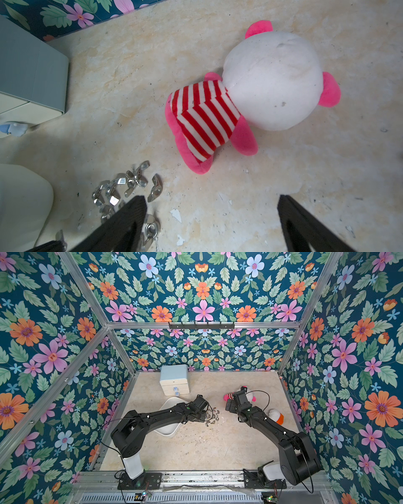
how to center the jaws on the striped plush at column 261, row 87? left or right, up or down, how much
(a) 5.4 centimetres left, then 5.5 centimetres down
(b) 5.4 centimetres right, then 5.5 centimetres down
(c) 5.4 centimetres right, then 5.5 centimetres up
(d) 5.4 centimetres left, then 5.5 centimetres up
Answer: (c)
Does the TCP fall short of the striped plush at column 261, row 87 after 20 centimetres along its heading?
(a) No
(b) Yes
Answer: (a)
